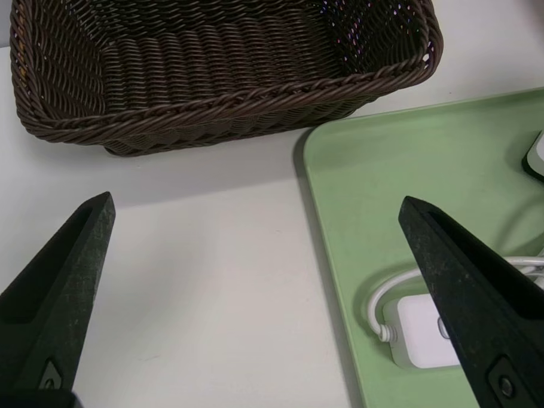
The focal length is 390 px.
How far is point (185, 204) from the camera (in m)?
0.339
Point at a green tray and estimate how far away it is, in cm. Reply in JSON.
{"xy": [440, 153], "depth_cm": 33.8}
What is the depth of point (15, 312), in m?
0.074
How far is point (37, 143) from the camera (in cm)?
37.1
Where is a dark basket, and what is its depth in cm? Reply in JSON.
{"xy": [147, 76], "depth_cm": 37.4}
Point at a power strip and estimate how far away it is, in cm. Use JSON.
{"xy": [421, 345], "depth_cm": 25.6}
